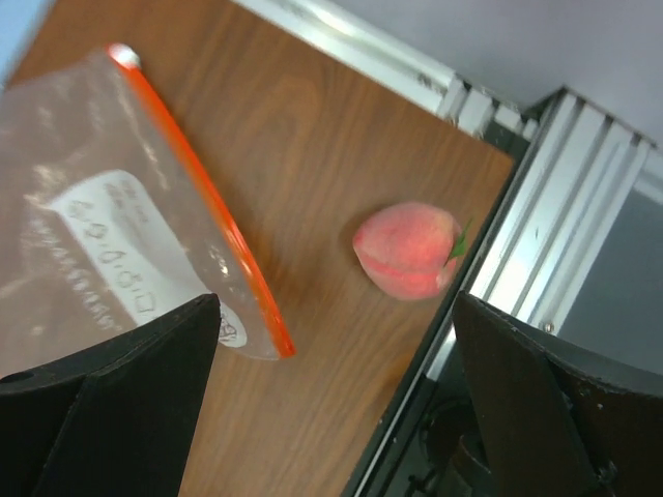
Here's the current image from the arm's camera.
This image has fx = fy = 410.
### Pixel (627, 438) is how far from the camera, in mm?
61

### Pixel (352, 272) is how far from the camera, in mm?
338

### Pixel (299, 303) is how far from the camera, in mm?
336

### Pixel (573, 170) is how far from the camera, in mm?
345

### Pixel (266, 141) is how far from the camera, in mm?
326

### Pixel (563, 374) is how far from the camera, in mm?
79

